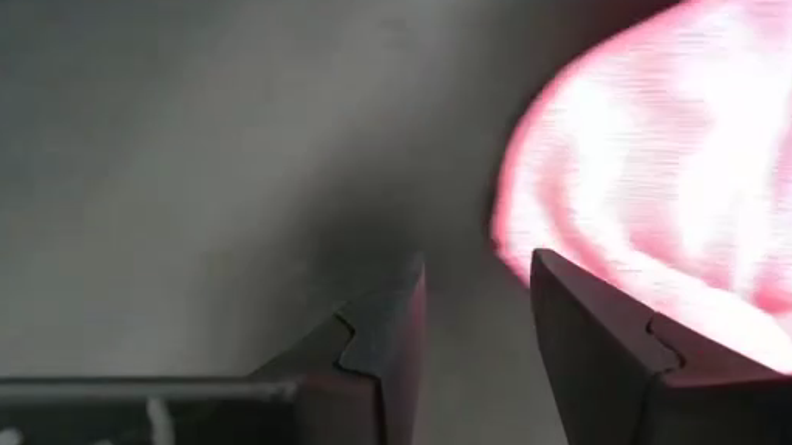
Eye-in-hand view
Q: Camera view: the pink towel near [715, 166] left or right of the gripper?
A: right
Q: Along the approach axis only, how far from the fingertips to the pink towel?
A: roughly 3.2 in
